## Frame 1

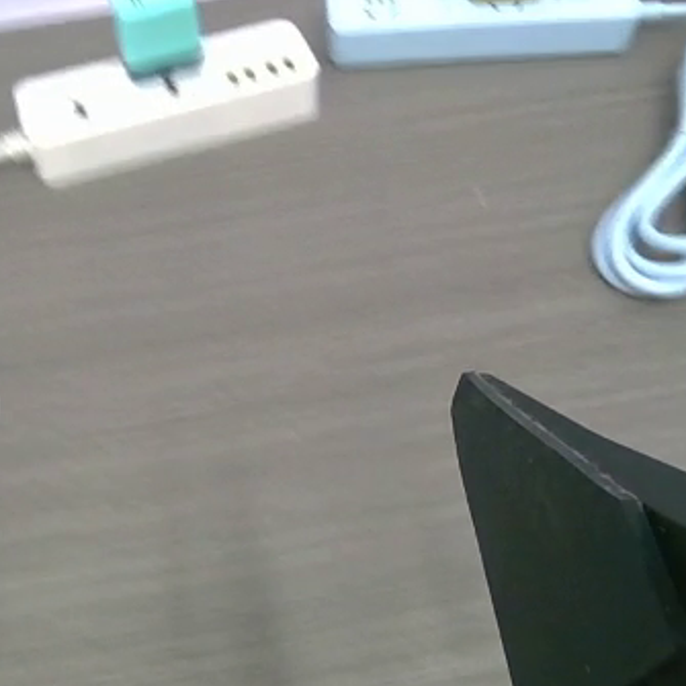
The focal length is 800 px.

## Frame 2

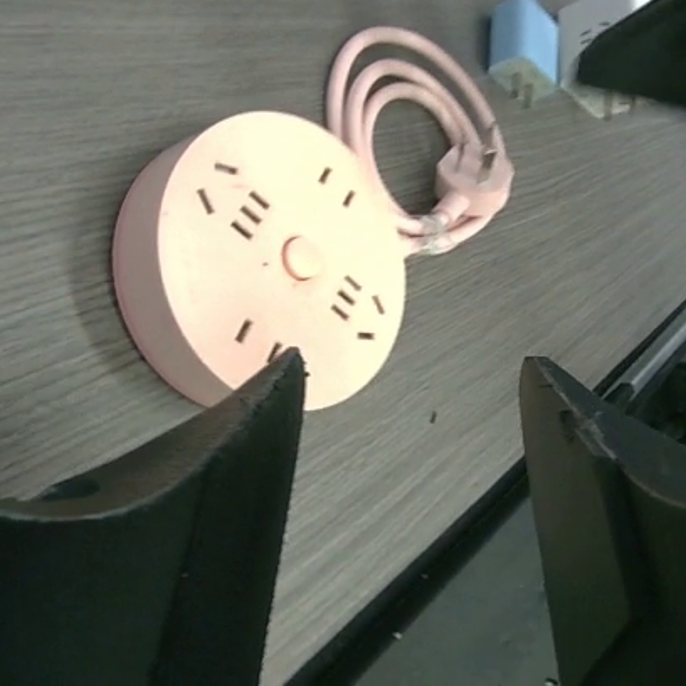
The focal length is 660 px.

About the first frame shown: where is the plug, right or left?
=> Left.
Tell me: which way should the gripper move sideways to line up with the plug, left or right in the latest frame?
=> Right.
